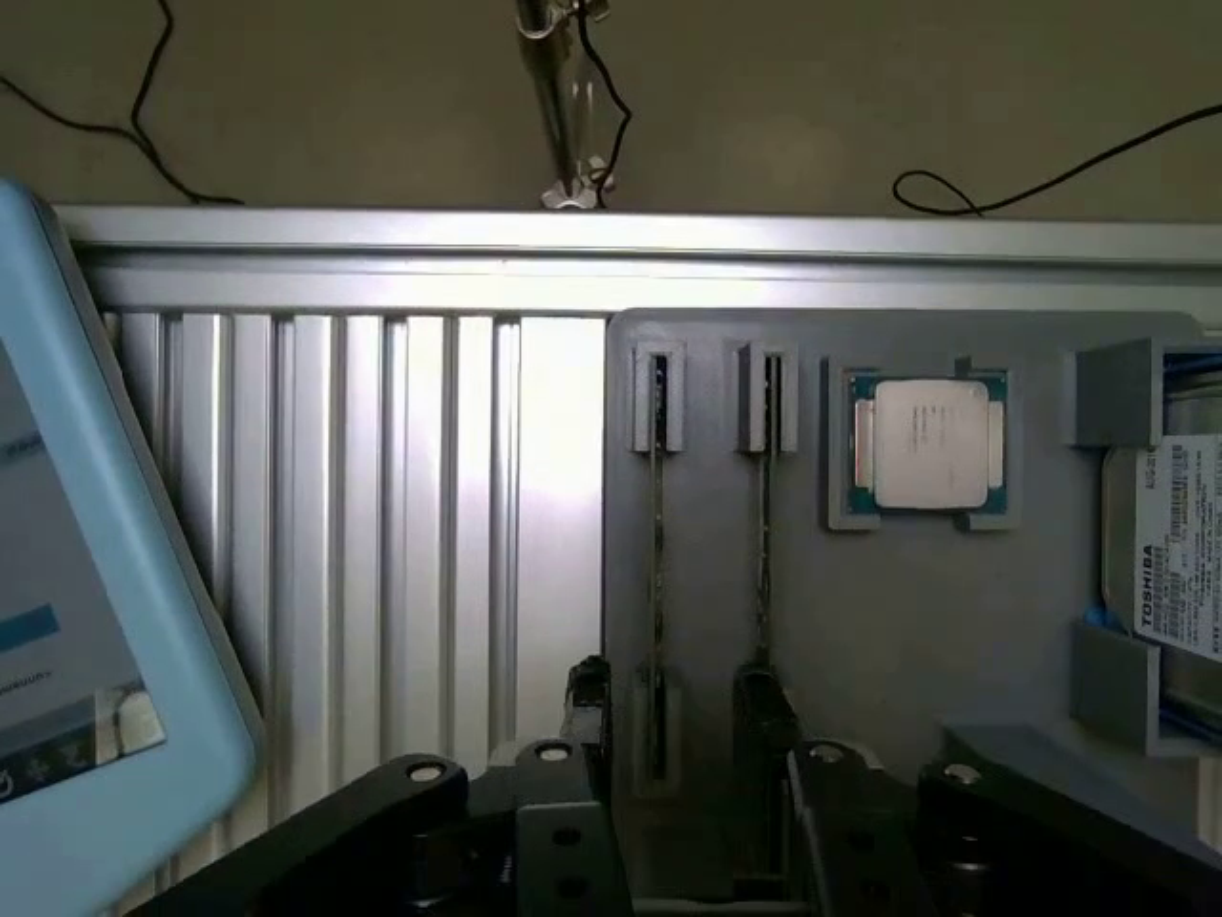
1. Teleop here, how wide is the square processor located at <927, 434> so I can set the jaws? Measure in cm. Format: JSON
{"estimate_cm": 5.0}
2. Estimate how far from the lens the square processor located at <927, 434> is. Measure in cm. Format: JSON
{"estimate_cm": 24.3}
